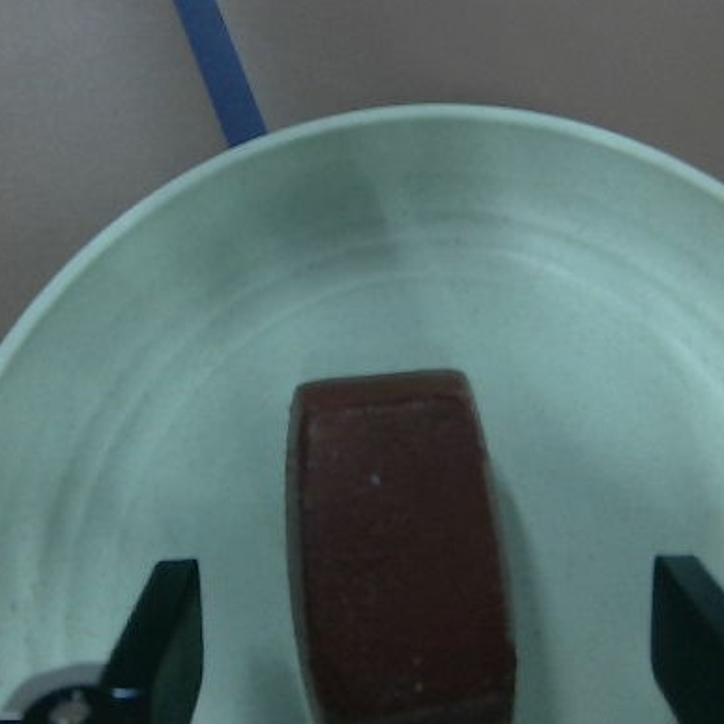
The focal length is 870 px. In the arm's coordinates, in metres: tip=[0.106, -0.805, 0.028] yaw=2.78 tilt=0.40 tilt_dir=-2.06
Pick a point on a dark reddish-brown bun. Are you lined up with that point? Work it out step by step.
Dark reddish-brown bun: at (401, 535)
Going straight down, the gripper lands at: (421, 588)
Offset right in the picture ≈ -0.007 m
Offset up in the picture ≈ 0.010 m
Picture right, in the arm's axes = (cos(yaw), sin(yaw)) = (cos(2.78), sin(2.78)) = (-0.935, 0.354)
Picture up, in the arm's axes = (-sin(yaw), cos(yaw)) = (-0.354, -0.935)
Move = offset right * picture right + offset up * picture up = -0.007 * (-0.935, 0.354) + 0.010 * (-0.354, -0.935) = (0.003, -0.012) m
New position = tip + move = (0.106, -0.805) + (0.003, -0.012) = (0.109, -0.817) m
Length of the move = sqrt(0.003^2 + (-0.012)^2) = 0.012 m
Lined up (within 0.02 m)? 0.012 < 0.02, so yes
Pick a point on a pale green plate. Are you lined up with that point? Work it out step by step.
Pale green plate: at (593, 315)
Going straight down, the gripper lands at: (421, 588)
Offset right in the picture ≈ 0.041 m
Offset up in the picture ≈ 0.056 m
Picture right, in the arm's axes = (cos(yaw), sin(yaw)) = (cos(2.78), sin(2.78)) = (-0.935, 0.354)
Picture up, in the arm's axes = (-sin(yaw), cos(yaw)) = (-0.354, -0.935)
Move = offset right * picture right + offset up * picture up = 0.041 * (-0.935, 0.354) + 0.056 * (-0.354, -0.935) = (-0.058, -0.038) m
New position = tip + move = (0.106, -0.805) + (-0.058, -0.038) = (0.048, -0.843) m
Length of the move = sqrt((-0.058)^2 + (-0.038)^2) = 0.069 m
Lined up (within 0.02 m)? 0.069 >= 0.02, so no
